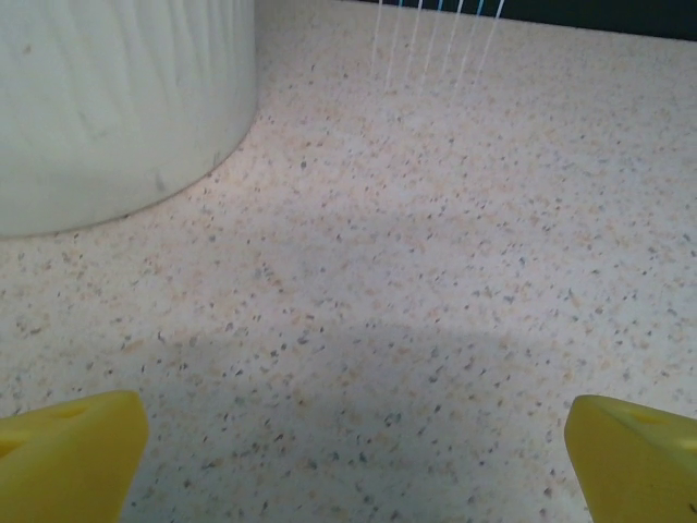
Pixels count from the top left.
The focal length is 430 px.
Where along the depth axis is point x=209, y=416, counting from the camera?
14.8cm
Could you estimate how far point x=221, y=123 is from the camera?
21.5cm
From the camera, how far is point x=271, y=452?
14.2cm
Is point x=411, y=61 more distant from the camera than 81cm? Answer yes or no.
No
